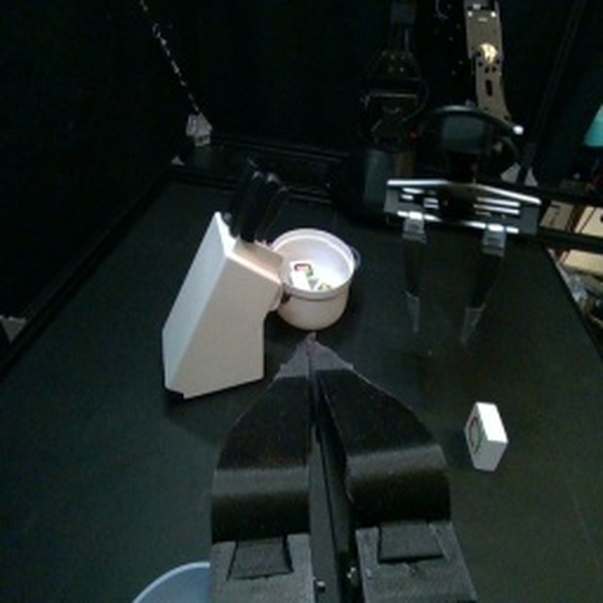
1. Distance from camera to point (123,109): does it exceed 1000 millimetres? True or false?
false
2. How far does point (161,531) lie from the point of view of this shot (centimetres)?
34.4 centimetres
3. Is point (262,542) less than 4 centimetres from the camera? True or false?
false
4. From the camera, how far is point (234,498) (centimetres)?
6.3 centimetres
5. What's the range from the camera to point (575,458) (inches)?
16.4 inches
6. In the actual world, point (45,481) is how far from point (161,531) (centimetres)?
12.7 centimetres
